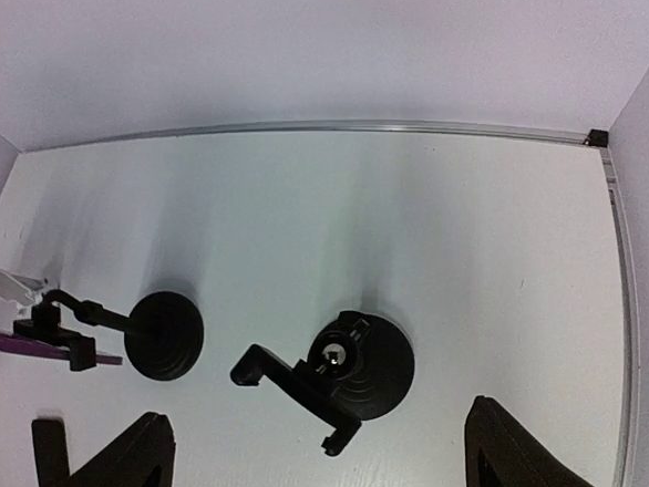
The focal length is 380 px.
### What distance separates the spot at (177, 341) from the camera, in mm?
It's about 417 mm away.

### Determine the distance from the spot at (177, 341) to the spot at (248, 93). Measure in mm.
It's about 341 mm.

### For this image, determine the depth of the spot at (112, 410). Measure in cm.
That's 41 cm.

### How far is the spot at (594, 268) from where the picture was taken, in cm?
Roughly 37 cm from the viewpoint.

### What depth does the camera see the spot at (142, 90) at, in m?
About 0.50 m.

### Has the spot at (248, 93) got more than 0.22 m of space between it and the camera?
Yes

